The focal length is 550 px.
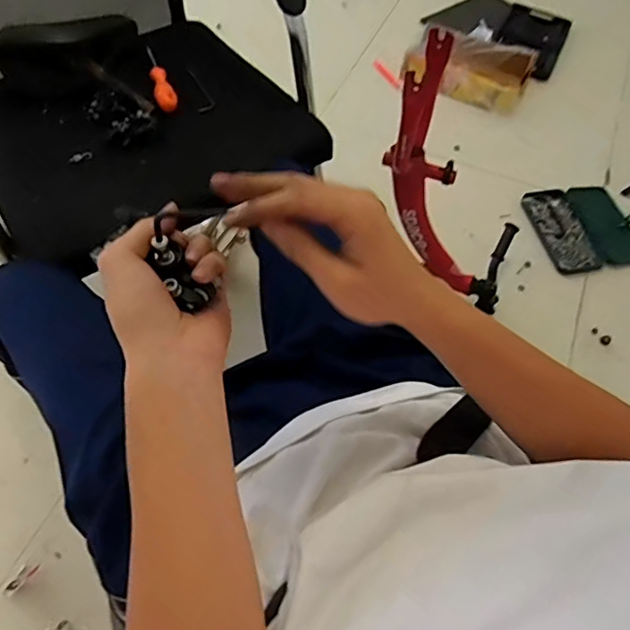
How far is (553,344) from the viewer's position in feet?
3.802

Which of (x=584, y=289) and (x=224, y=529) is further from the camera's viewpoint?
(x=584, y=289)

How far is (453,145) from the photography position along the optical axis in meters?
1.499

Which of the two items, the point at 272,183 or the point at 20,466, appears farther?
the point at 20,466

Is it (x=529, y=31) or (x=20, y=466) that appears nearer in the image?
(x=20, y=466)

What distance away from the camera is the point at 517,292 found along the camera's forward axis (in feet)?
4.041

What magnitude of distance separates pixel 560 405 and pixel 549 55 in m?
1.652

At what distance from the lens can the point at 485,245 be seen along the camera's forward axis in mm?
1374

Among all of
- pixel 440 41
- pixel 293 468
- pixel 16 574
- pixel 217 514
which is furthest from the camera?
pixel 16 574

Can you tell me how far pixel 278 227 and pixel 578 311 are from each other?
1047 mm

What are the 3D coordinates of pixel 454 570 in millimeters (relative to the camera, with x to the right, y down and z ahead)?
(76, 140, 303)

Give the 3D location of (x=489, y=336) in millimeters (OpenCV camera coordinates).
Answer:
(120, 15, 377)

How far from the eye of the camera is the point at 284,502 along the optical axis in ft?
1.311

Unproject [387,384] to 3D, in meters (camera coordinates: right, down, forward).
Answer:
(0.067, 0.064, 0.509)

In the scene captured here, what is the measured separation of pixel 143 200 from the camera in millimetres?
790

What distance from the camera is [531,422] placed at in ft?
1.290

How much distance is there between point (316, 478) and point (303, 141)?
61.7 centimetres

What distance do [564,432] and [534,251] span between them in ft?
3.204

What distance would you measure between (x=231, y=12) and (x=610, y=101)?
1.291 meters

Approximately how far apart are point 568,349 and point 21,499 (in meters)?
1.103

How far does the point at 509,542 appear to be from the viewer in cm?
30.8

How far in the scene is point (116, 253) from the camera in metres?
0.338

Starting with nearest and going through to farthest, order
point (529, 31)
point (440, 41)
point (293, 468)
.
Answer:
point (293, 468) → point (440, 41) → point (529, 31)
